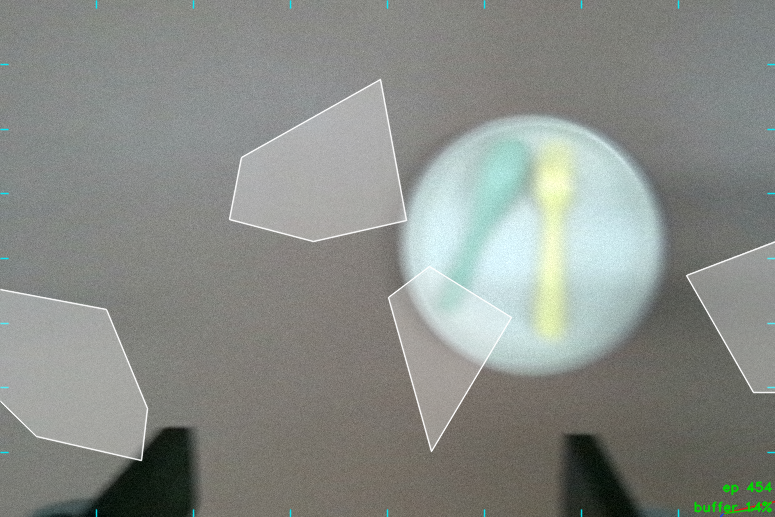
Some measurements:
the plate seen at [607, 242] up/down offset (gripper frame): up: 22 mm
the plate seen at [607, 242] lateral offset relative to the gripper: right: 163 mm
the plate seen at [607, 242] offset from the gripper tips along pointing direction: 350 mm
